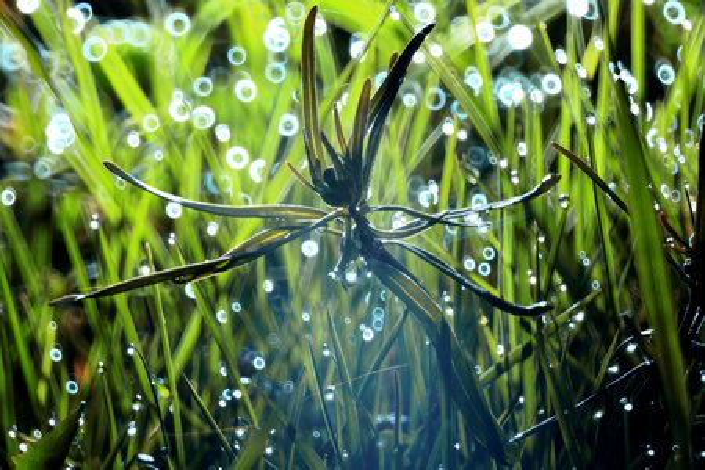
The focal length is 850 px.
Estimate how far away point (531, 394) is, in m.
0.155
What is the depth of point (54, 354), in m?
0.192
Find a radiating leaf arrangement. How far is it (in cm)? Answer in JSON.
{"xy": [356, 227], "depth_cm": 14.1}
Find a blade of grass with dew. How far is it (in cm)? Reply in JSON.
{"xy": [347, 395], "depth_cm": 15.3}
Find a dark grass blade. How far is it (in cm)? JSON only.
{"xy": [654, 274], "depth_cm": 12.8}
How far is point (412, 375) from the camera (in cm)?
16.6
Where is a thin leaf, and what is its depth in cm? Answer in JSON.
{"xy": [209, 267], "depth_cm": 13.9}
